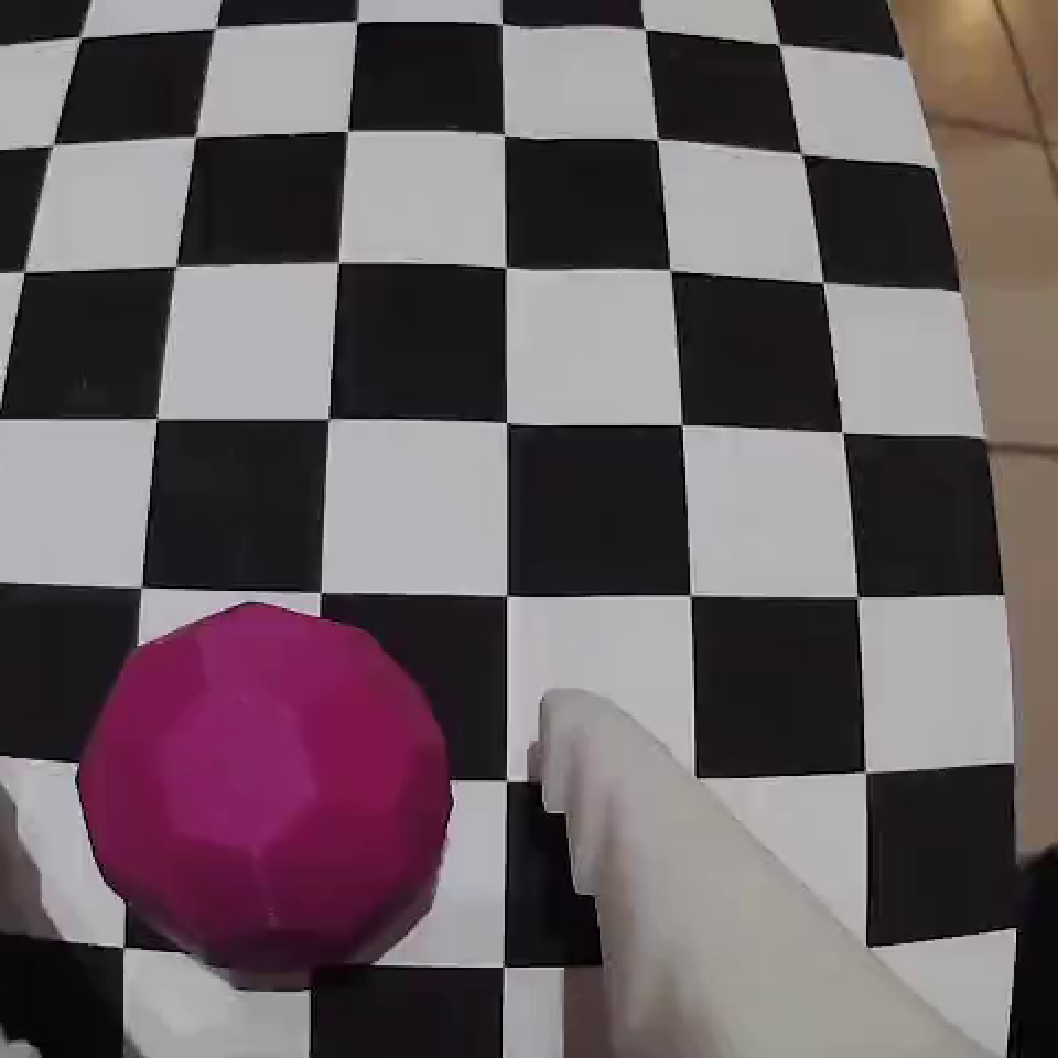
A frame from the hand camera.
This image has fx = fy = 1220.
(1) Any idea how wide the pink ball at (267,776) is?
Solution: approx. 3.3 centimeters
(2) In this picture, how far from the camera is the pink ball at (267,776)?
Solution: approx. 9.6 centimeters
